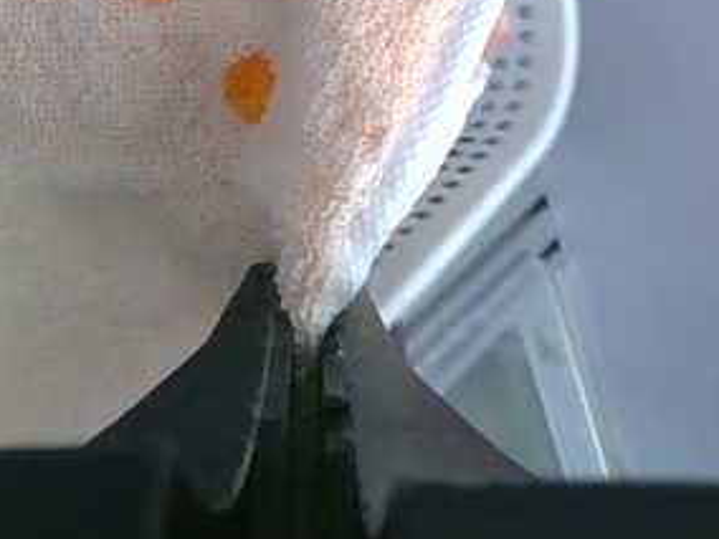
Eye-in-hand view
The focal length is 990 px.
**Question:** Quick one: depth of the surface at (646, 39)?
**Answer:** Looks like 0.493 metres.

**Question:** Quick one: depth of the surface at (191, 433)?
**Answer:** Looks like 0.087 metres.

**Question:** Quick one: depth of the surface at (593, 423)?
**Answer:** Looks like 0.643 metres.

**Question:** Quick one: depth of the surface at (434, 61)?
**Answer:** Looks like 0.119 metres.

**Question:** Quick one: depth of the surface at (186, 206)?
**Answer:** Looks like 0.149 metres.

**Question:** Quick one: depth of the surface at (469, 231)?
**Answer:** Looks like 0.400 metres.

